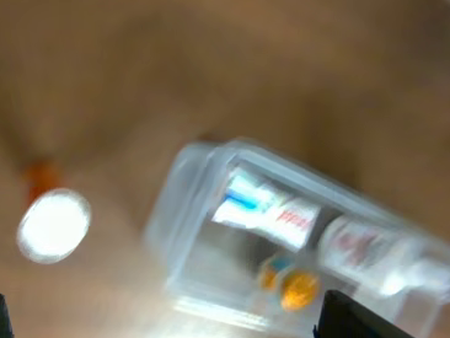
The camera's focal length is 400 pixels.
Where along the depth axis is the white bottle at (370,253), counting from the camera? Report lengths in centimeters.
The depth is 39.7 centimeters.

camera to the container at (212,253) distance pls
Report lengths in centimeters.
The container at (212,253) sits about 42.0 centimeters away.

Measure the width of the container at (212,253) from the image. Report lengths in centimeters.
roughly 18.9 centimeters

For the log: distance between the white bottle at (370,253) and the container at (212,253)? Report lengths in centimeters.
roughly 15.8 centimeters

